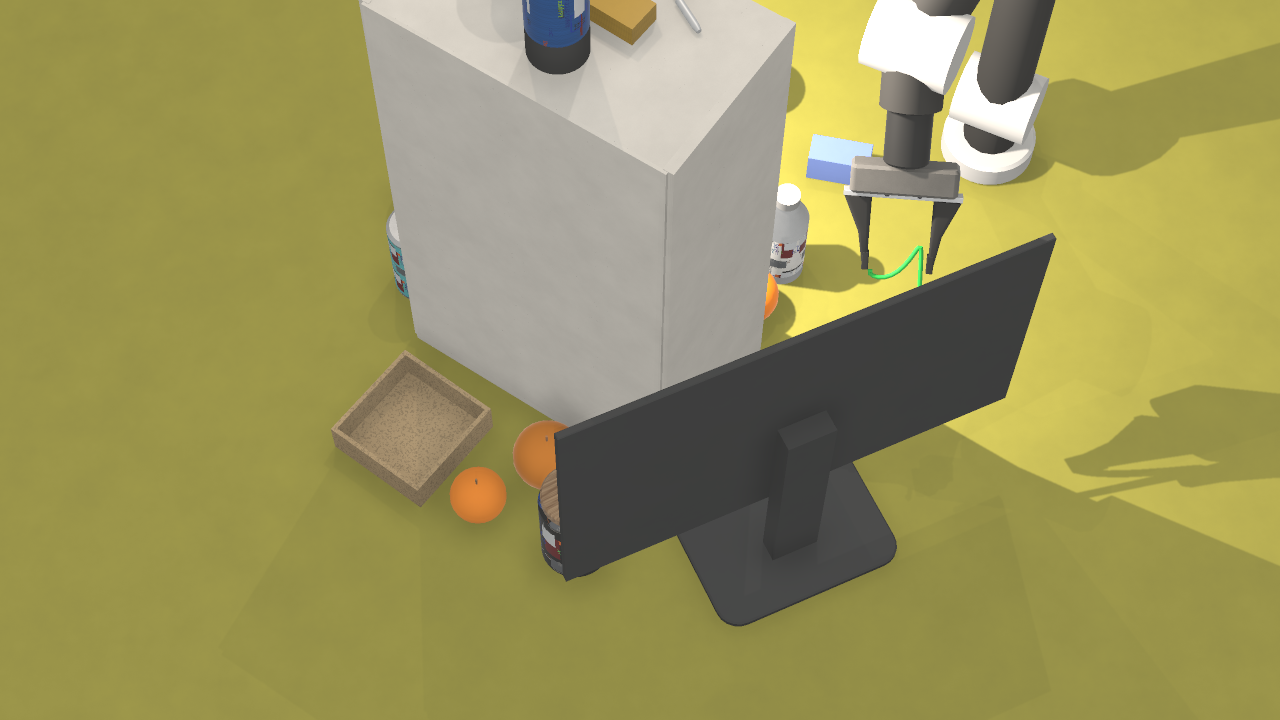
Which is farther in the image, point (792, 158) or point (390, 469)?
point (792, 158)

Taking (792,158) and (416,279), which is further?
(792,158)

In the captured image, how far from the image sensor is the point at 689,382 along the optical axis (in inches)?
79.28

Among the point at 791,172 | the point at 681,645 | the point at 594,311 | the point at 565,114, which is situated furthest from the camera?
the point at 791,172

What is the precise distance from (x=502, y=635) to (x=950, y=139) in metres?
0.830

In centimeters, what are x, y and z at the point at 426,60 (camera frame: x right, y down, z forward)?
(-19.9, -27.9, 201.8)

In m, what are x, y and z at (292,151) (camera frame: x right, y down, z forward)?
(-0.430, -0.258, 2.680)

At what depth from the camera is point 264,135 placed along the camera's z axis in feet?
8.830

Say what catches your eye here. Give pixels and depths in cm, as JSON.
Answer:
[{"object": "bottle", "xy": [788, 235], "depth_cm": 249.7}, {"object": "monitor", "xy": [792, 440], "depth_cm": 217.3}]

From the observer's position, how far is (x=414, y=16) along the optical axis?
6.568ft

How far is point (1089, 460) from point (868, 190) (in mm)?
453

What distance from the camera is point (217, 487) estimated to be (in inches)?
96.61

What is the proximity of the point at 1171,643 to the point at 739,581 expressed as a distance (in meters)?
0.477

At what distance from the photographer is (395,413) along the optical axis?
2.498 metres

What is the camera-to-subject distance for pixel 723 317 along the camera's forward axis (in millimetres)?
2314

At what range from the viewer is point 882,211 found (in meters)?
2.641

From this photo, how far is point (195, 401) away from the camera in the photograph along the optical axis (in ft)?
8.227

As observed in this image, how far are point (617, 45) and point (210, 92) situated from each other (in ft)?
2.961
